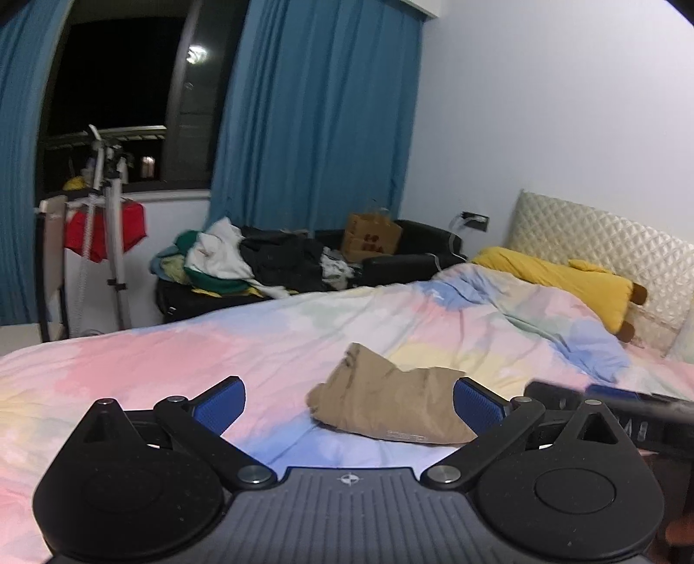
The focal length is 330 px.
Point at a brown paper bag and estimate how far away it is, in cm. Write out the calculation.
Location: (371, 237)
Edges: (345, 232), (398, 245)
Size in pixels = √((398 - 345)² + (245 - 232)²) = 55 px
Real size ≈ 34.5 cm
Distance from the camera = focal length × real size / size in pixels = 330 × 34.5 / 55 = 207.0 cm
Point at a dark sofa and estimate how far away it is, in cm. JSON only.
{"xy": [412, 256], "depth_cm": 162.1}
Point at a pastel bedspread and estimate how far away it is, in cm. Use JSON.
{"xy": [269, 343], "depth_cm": 70.6}
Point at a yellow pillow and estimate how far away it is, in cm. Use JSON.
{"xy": [560, 278], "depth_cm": 115.6}
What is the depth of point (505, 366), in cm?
74.4
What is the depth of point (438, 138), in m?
1.928
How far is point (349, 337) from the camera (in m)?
0.793
